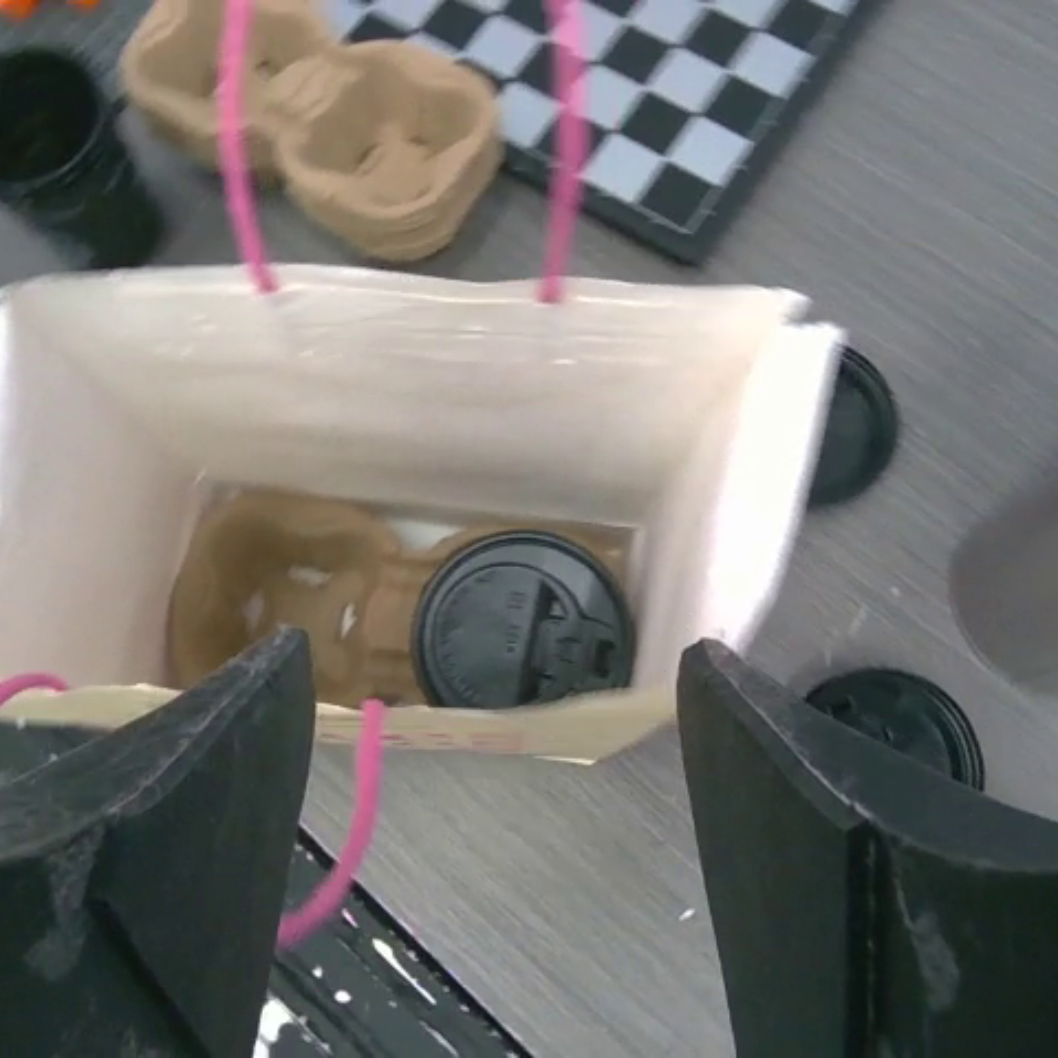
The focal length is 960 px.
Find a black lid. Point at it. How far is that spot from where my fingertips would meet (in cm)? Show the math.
Where the fingertips would meet: pixel (493, 657), depth ≈ 14.9 cm
Black lid: pixel (521, 618), depth ≈ 37.5 cm
Ahead = object depth - fingertip depth = 37.5 - 14.9 = 22.6 cm
Right of the fingertips ≈ 0.6 cm
Down from the fingertips ≈ 1.2 cm
Total distance = √(ahead² + right² + down²) = √(22.6² + 0.6² + 1.2²) = 22.6 cm
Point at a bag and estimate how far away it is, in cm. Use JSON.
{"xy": [591, 402], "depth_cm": 32.7}
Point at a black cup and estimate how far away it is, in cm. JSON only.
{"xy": [54, 166], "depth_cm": 52.5}
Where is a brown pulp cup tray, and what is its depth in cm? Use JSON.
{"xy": [371, 115], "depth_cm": 53.7}
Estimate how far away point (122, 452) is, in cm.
35.9
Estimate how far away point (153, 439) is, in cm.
38.5
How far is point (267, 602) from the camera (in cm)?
45.8
